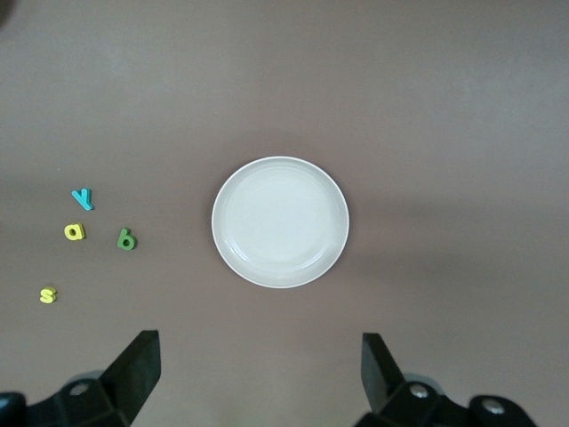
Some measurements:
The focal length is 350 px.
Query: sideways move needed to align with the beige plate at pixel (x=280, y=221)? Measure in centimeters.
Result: 0.5 right
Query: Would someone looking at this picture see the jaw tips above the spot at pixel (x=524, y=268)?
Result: no
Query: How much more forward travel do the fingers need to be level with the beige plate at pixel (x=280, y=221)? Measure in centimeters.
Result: 35.7
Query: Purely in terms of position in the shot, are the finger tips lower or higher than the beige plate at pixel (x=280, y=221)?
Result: lower
